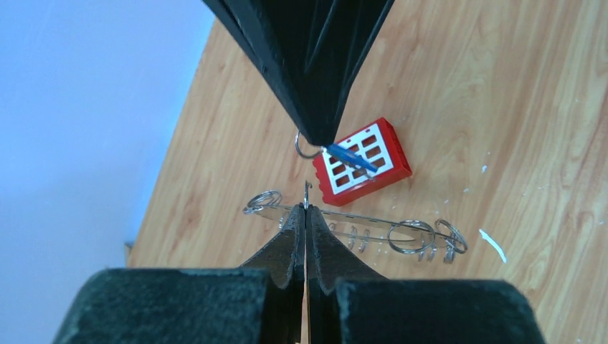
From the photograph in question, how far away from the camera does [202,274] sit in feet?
0.112

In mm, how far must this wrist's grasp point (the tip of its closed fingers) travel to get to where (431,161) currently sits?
221

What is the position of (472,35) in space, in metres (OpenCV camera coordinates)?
(0.175, -0.149, 0.329)

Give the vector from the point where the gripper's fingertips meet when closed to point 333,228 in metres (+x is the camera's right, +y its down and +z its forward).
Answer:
(0.030, 0.047, 0.223)

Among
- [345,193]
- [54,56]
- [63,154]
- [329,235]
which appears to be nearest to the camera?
[329,235]

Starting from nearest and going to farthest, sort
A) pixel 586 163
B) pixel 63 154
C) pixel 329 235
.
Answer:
pixel 329 235, pixel 586 163, pixel 63 154

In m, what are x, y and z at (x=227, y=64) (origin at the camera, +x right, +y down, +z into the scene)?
(-0.153, -0.206, 0.578)

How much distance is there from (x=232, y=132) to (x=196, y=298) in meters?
0.514

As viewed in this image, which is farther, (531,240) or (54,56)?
(54,56)

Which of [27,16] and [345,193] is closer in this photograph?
[345,193]

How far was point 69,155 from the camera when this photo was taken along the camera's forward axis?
531 mm

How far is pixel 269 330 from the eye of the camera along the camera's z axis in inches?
1.35

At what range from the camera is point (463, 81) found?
1.064 ft

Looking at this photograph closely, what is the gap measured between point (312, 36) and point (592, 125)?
0.276m

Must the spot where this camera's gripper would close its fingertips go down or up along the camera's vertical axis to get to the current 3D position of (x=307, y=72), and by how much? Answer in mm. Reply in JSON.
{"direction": "up", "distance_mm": 56}

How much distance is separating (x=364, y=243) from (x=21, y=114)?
0.548 m

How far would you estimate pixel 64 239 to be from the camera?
55.6 centimetres

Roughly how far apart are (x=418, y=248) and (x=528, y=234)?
96 millimetres

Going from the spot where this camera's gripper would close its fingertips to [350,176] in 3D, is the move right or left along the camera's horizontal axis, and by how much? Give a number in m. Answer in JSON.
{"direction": "right", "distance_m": 0.046}

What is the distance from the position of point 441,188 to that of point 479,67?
0.132 metres

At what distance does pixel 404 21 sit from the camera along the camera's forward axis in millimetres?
381

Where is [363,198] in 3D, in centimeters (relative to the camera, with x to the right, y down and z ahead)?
(6.2, 2.7, 36.2)

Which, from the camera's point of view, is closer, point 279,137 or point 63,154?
point 279,137

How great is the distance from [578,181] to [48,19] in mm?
703

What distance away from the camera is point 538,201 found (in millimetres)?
266

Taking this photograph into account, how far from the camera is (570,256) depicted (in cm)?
24.6

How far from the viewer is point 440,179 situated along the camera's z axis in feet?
1.038
